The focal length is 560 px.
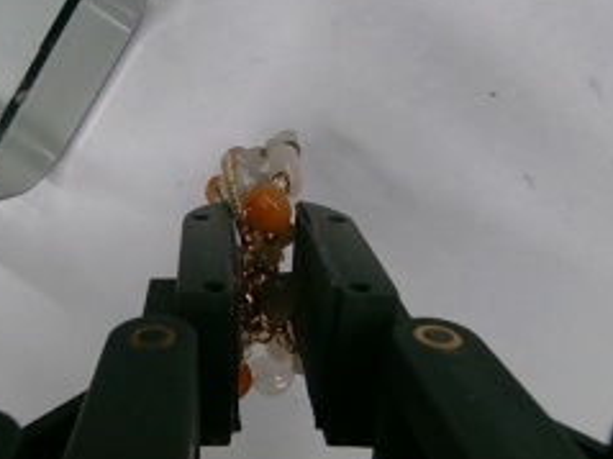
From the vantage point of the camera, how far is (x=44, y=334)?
0.146 metres

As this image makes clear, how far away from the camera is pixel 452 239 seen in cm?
15.2

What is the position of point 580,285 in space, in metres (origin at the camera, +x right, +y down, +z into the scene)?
(0.070, 0.015, 0.157)

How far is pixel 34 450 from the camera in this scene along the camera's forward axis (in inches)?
2.31

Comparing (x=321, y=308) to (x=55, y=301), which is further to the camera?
(x=55, y=301)

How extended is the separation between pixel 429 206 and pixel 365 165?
2.0 cm

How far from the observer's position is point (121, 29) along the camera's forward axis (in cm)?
13.1

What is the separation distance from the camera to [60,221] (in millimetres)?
141

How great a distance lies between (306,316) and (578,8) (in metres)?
0.109

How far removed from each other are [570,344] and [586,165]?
0.155ft

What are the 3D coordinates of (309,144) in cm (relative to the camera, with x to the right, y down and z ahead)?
(0.0, -2.2, 14.5)

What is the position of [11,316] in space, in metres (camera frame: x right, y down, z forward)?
(-0.082, 0.024, 0.144)

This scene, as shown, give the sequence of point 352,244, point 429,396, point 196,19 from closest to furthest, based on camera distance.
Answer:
point 429,396, point 352,244, point 196,19

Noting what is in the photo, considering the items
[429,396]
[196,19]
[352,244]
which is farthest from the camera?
[196,19]

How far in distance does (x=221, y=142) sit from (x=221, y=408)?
0.272 ft

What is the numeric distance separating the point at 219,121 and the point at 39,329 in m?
0.076

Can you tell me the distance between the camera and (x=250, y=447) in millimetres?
157

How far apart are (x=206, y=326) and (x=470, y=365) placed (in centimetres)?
3.3

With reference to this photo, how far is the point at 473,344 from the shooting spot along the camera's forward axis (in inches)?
2.90

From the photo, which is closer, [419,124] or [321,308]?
[321,308]

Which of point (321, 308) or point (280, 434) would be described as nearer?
point (321, 308)

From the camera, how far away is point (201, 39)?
138 mm

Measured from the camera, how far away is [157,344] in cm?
6.7
